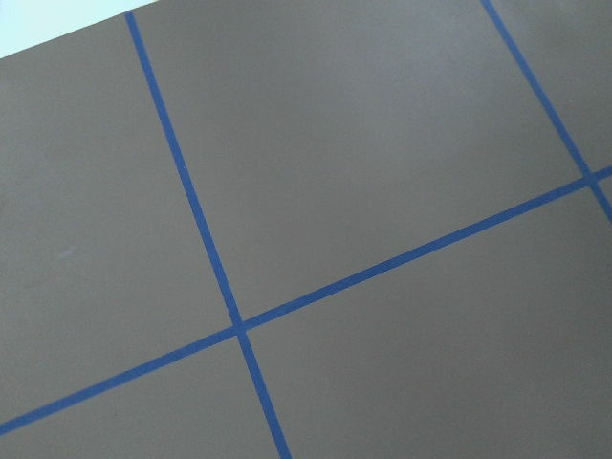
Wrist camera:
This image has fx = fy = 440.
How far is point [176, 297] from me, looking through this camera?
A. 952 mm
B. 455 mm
B.
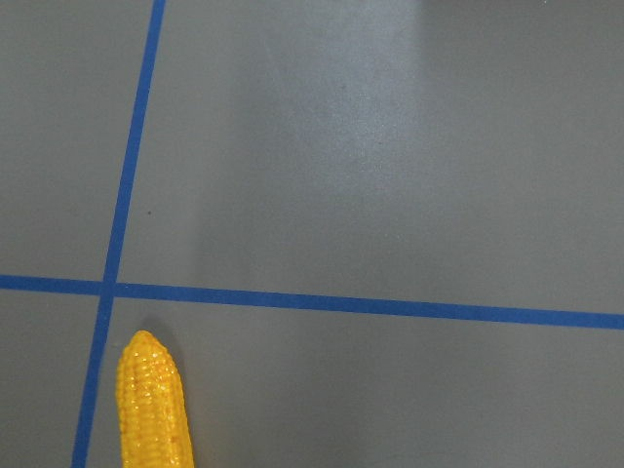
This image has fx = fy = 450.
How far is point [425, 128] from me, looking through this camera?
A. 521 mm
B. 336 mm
B.
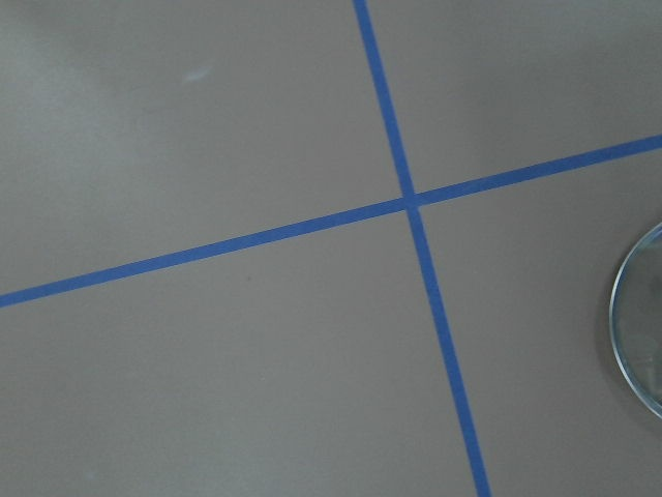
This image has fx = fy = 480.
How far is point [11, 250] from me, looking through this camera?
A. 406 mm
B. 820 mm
A.
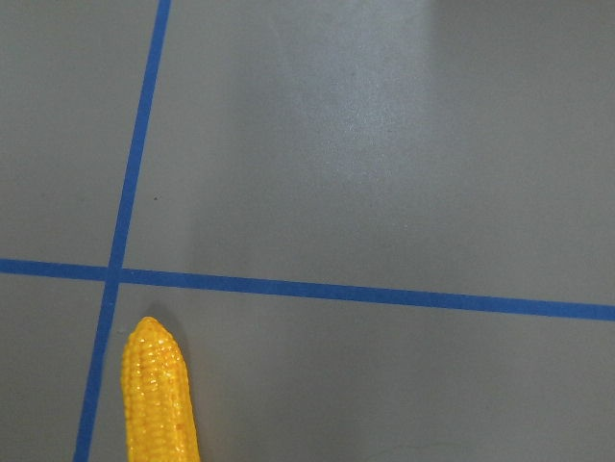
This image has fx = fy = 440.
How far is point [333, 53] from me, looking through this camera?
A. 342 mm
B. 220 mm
A.
